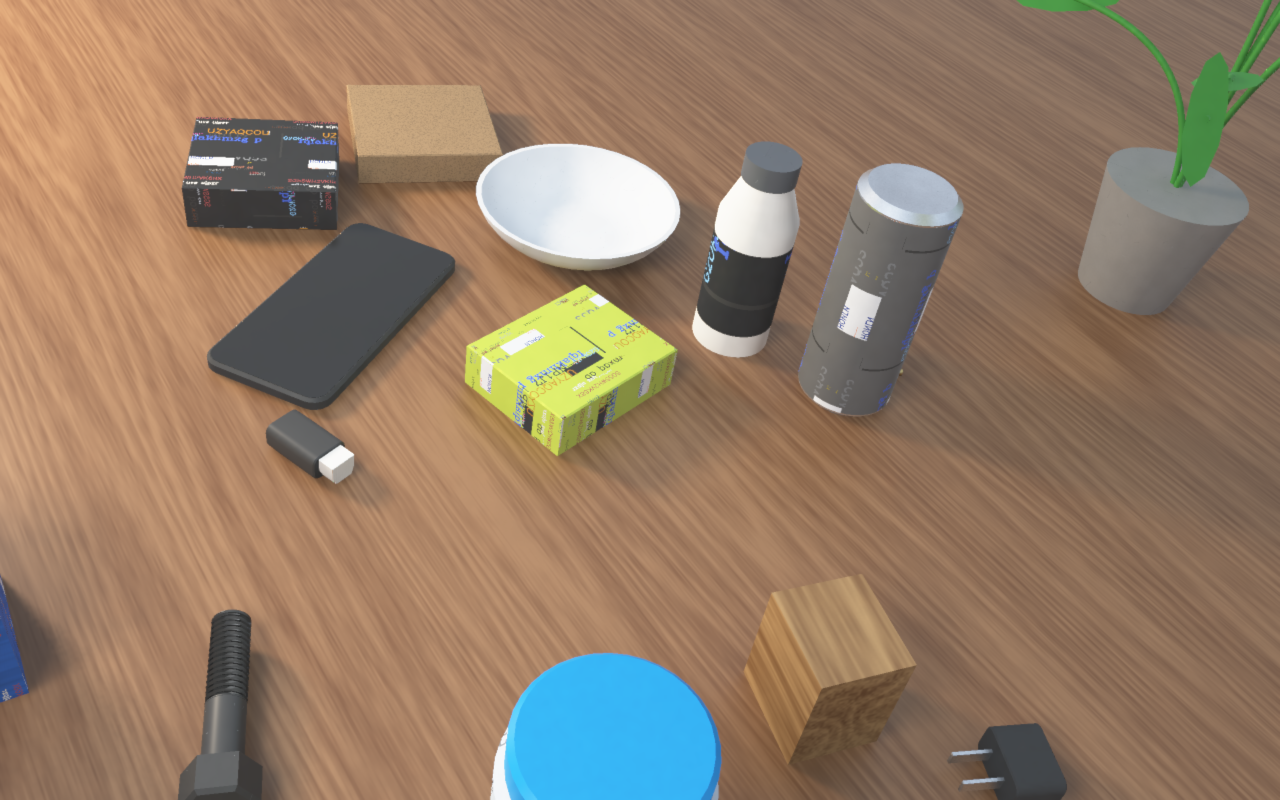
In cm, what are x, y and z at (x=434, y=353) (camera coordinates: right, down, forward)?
(-11.2, -2.5, 62.7)

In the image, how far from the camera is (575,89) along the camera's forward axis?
2.844ft

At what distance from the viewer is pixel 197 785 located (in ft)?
1.330

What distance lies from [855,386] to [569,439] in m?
0.158

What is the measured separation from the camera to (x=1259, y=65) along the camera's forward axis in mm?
1093

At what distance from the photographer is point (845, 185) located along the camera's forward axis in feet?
2.692

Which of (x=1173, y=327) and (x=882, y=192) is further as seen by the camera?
(x=1173, y=327)

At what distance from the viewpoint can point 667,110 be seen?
34.00 inches

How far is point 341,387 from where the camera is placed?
590mm

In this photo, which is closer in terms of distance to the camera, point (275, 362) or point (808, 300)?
point (275, 362)

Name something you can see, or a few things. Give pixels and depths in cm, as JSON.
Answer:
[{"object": "phone", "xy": [332, 316], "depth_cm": 62.5}, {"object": "bottle", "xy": [749, 253], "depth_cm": 61.3}]

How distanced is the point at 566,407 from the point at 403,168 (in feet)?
0.822

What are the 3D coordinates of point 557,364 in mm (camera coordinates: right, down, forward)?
(-43, -18, 594)

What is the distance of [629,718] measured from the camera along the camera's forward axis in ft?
1.073

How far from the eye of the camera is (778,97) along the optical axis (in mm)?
904

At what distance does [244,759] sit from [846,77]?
2.401 feet

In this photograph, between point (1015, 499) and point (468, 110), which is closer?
point (1015, 499)

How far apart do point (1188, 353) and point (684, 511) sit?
0.373 m
